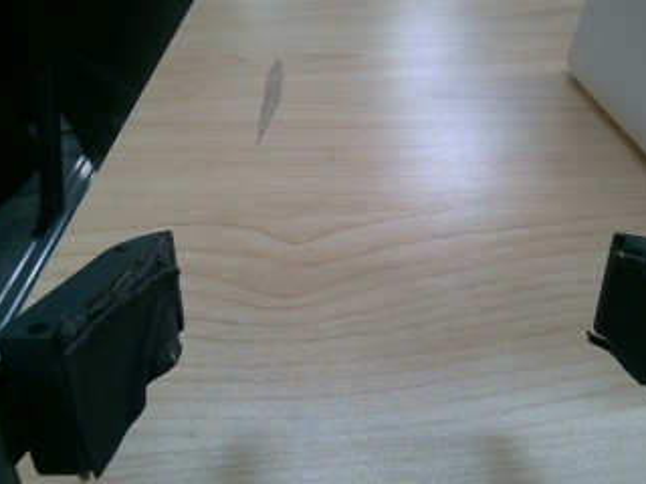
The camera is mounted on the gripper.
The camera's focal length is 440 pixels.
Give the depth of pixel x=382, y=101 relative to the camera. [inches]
around 9.2 in
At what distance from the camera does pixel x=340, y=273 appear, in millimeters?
around 153 mm
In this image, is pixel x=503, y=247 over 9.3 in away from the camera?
no
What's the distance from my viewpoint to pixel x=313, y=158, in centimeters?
around 20.0 cm
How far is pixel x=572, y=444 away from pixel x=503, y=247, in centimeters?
around 7.0 cm
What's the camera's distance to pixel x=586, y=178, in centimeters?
around 18.4 cm
